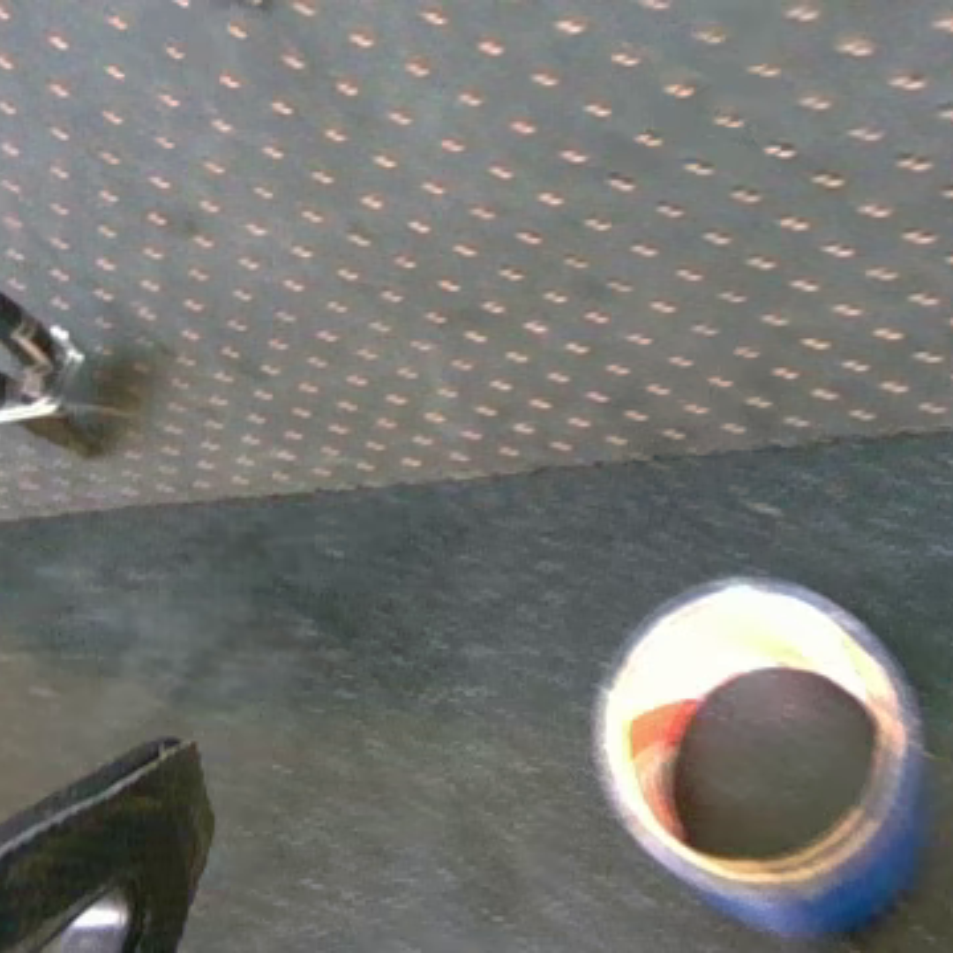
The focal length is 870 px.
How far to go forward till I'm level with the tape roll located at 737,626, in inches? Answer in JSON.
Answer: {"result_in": 6}
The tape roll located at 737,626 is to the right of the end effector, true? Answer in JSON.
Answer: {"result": true}
